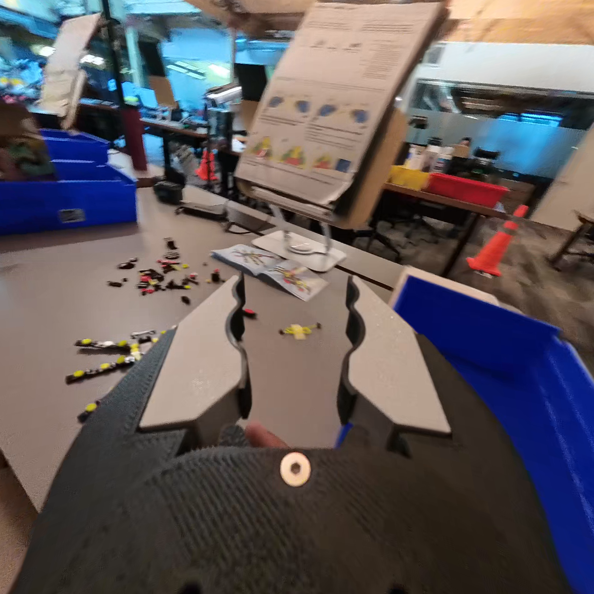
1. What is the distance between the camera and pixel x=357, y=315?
4.0 in
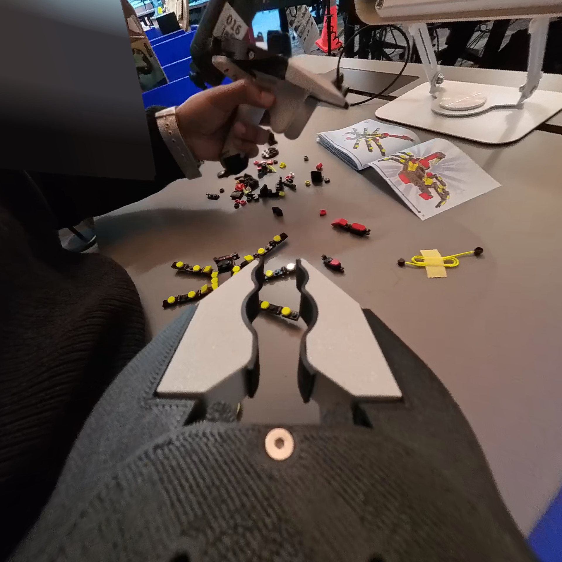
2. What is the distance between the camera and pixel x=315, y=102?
10.6 in
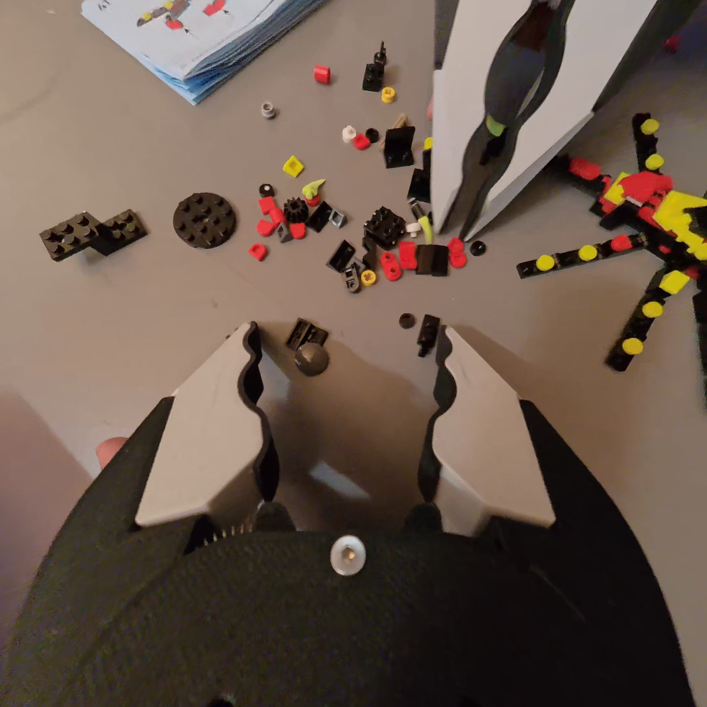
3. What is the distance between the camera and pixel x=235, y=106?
7.0 in
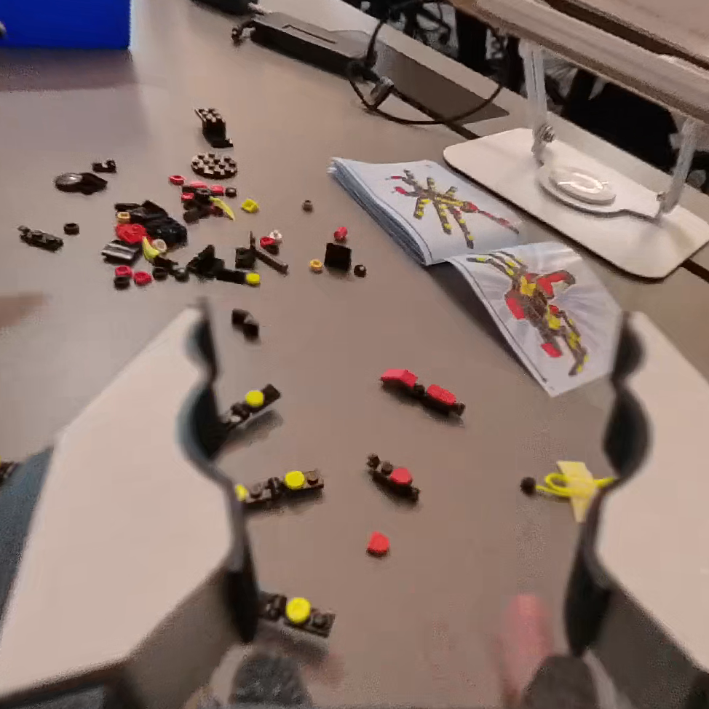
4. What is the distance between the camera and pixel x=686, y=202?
21.6 in
